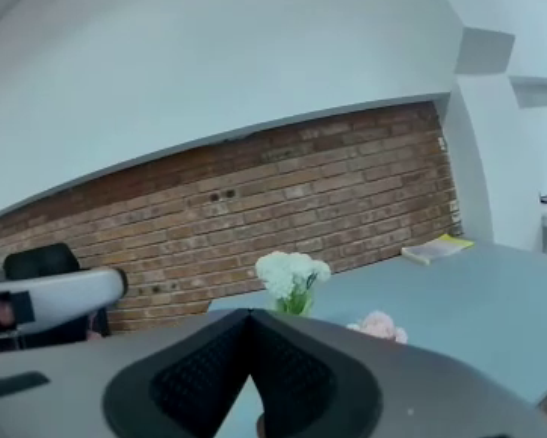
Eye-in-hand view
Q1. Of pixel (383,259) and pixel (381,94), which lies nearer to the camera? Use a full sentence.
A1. Between pixel (383,259) and pixel (381,94), the one that comes first in depth is pixel (381,94).

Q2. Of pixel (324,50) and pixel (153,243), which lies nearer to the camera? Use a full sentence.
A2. Between pixel (324,50) and pixel (153,243), the one that comes first in depth is pixel (324,50).

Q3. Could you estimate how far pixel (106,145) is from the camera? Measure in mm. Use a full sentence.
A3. From where the picture was taken, pixel (106,145) is about 795 millimetres away.

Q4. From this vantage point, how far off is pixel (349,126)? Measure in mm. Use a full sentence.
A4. From the viewpoint of this photo, pixel (349,126) is 941 millimetres away.

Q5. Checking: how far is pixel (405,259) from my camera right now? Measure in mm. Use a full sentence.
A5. The camera sees pixel (405,259) at a depth of 923 millimetres.

